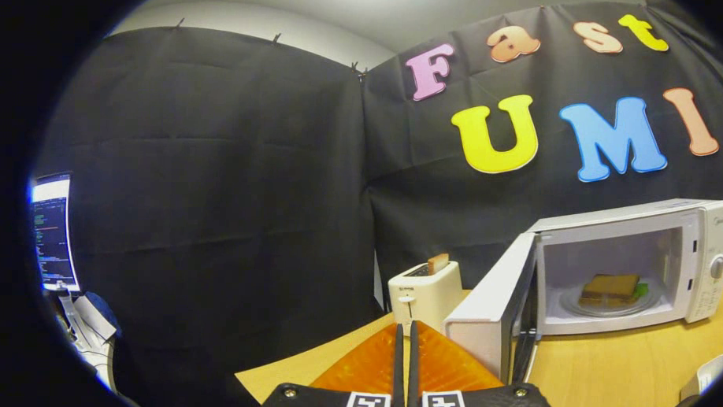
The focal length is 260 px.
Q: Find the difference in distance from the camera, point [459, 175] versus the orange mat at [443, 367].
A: Approximately 82.8 centimetres.
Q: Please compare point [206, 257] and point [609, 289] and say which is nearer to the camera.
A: Closer: point [609, 289]
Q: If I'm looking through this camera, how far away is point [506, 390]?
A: It's 5.2 centimetres away.
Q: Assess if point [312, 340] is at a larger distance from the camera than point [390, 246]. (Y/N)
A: N.
